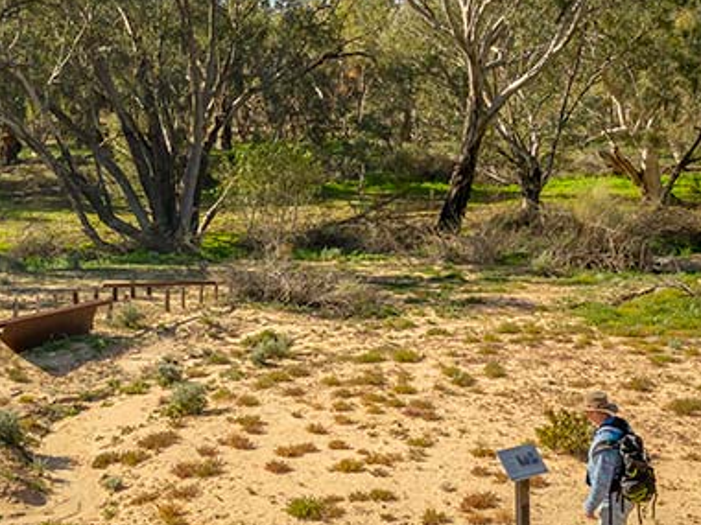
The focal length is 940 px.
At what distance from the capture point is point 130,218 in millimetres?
40923

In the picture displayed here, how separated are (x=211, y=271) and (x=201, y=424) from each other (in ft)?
43.3

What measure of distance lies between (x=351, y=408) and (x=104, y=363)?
4985 millimetres

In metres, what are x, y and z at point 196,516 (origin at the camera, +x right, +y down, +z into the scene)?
(-1.64, 2.72, 10.05)

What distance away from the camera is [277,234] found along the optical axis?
2789 centimetres

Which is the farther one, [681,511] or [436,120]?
[436,120]

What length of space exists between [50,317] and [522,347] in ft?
27.6

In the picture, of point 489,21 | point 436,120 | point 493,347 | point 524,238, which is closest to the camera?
point 493,347

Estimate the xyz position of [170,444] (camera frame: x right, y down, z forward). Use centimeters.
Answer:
(-231, 235, 1211)

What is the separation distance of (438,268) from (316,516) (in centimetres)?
1724

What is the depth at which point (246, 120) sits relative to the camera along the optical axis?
49090 mm

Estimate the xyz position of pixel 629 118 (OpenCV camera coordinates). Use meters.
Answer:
(10.62, -5.46, 35.73)

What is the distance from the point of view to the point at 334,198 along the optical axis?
42525mm

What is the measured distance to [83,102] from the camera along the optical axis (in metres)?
35.4

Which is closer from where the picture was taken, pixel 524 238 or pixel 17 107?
pixel 524 238

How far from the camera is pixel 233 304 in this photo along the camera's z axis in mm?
20498

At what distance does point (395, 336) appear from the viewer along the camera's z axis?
17910mm

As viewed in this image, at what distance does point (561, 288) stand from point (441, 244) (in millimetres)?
6138

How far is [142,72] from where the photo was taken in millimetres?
33262

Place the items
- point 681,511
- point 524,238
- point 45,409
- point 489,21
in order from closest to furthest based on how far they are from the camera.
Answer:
point 681,511, point 45,409, point 524,238, point 489,21

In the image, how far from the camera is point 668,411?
1282cm

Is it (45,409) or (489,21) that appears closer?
(45,409)

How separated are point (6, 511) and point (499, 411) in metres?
6.45
